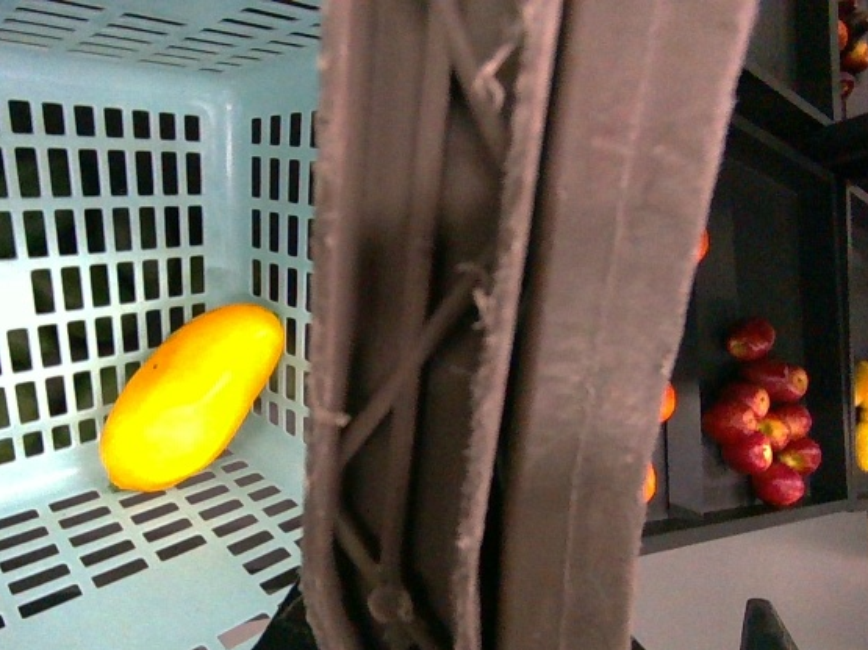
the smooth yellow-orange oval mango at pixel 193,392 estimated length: 0.11 m.
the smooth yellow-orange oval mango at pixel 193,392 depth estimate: 0.29 m.
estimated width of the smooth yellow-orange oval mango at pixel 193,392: 0.06 m.
